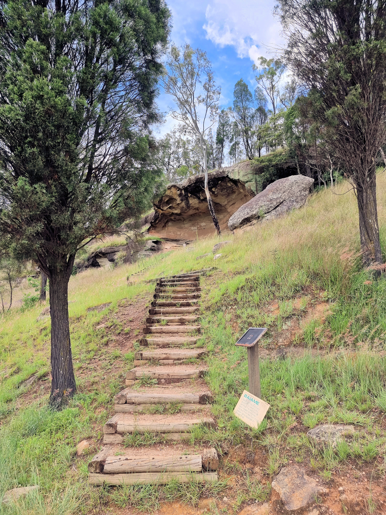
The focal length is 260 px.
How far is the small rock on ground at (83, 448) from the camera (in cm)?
332.0
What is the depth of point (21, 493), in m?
2.574
